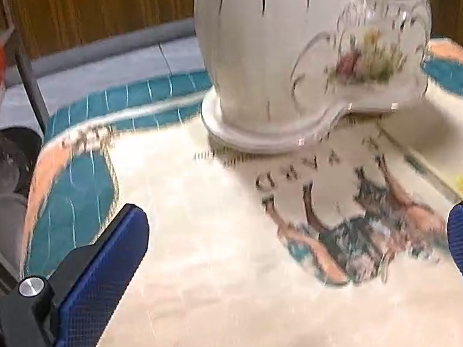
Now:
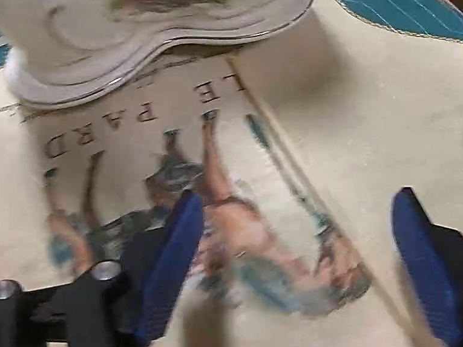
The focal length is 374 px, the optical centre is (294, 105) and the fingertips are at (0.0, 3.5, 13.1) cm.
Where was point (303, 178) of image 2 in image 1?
[451, 190]
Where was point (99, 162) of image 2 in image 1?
[311, 189]
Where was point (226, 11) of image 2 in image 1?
[384, 89]
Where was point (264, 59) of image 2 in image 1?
[401, 122]
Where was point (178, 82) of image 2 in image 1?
[348, 138]
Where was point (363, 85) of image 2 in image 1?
out of view
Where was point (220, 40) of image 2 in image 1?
[374, 109]
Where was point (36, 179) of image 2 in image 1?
[254, 204]
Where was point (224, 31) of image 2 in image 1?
[377, 103]
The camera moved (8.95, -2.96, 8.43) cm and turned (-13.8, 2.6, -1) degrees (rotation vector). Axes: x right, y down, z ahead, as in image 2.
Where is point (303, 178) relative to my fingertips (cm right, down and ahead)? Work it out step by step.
In image 1: (451, 190)
Lens distortion: too large to triangulate
Depth by eye ≈ 15.7 cm
Right of the camera = (x - centre x) · depth / focal length = (303 - 294) · 15.7 / 374 = 0.4 cm
Down from the camera = (y - centre y) · depth / focal length = (178 - 105) · 15.7 / 374 = 3.1 cm
From the fingertips = (right, down, depth) - fingertips = (0.4, 3.1, 15.7) - (0.0, 3.5, 13.1) = (0.4, -0.4, 2.6) cm
Would closing now pinch that exact spot? no
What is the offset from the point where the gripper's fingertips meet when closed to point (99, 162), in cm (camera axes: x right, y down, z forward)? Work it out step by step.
In image 1: (311, 189)
Lens distortion: too large to triangulate
Depth by eye ≈ 15.5 cm
Right of the camera ≈ -9.0 cm
Down from the camera ≈ 2.6 cm
From the fingertips = (right, down, depth) - fingertips = (-9.0, 2.6, 15.5) - (0.0, 3.5, 13.1) = (-9.0, -0.9, 2.4) cm
Would closing now pinch that exact spot? no
